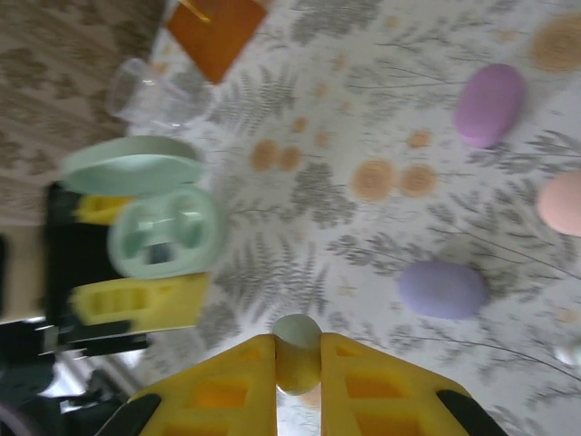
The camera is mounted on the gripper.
(1) If the two vertical halves of the frame changed places, would the lid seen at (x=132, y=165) be found to the right of the centre line?
Solution: yes
(2) To look directly at the pinkish-purple case seen at (x=491, y=100), should a person sharing the camera's viewpoint turn left or right?
Solution: right
(3) If you ran np.flipud on the photo, which side would the lid appear on, left or right?
Solution: left
